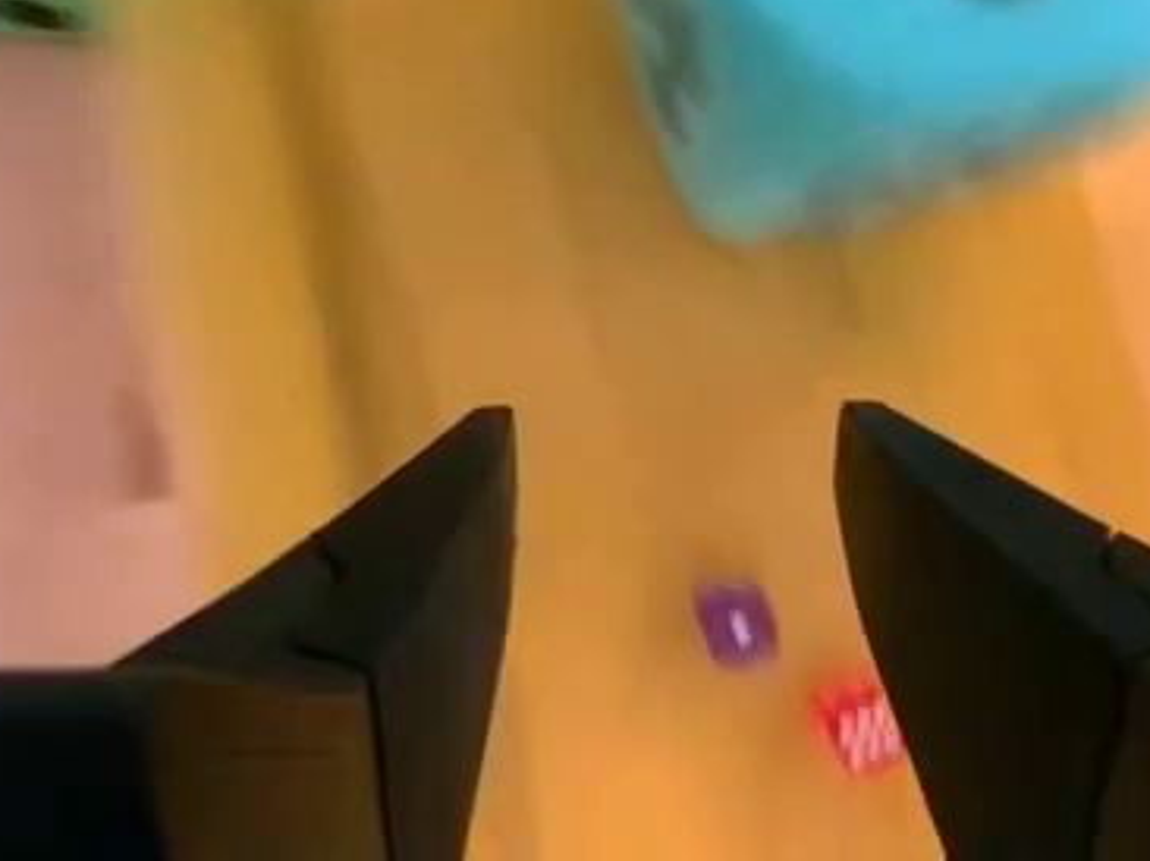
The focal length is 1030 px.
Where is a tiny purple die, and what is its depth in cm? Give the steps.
Position in the image: (736, 614)
Edge pixels: (735, 582), (735, 664)
Span in the image = 664 - 582 = 82 px
Real span ~ 1.6 cm
Depth = focal length * real span / span in the image = 1030 * 1.6 / 82 = 20.1 cm
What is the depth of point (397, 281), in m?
0.22
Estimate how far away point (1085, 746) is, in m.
0.06
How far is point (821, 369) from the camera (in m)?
0.22
